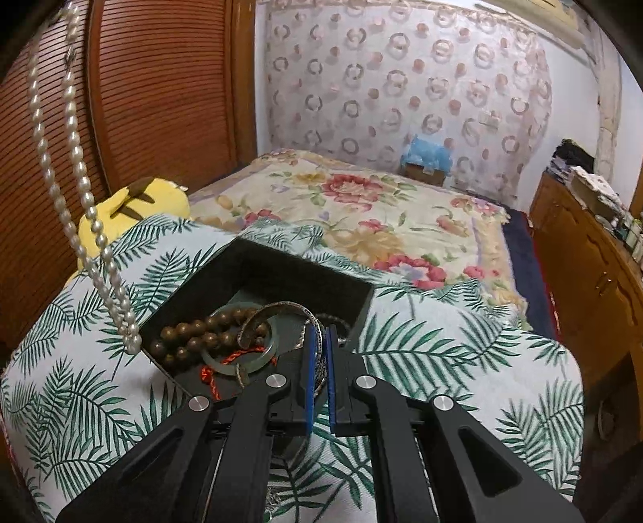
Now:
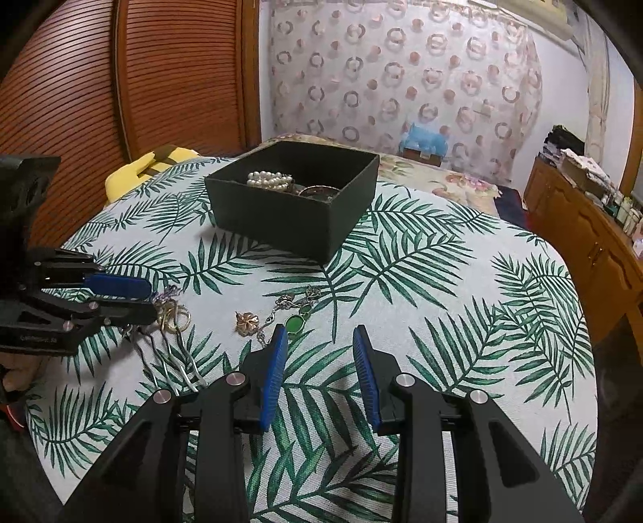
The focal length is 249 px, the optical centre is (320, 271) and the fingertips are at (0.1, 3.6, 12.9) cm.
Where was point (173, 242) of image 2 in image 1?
[125, 383]
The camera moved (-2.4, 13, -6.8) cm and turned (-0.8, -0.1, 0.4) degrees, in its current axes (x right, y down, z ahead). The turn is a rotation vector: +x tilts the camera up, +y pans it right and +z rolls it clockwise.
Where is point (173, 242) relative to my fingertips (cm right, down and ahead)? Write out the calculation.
Match in image 1: (125, 383)
Lens distortion: too large to triangulate
Estimated depth ≈ 22.3 cm
Right of the camera ≈ -15.1 cm
Down from the camera ≈ -3.0 cm
Offset = (right, down, depth) - fingertips = (-15.1, -3.0, 22.3) - (0.1, 3.6, 12.9) = (-15.2, -6.6, 9.4) cm
Between the fingers? no
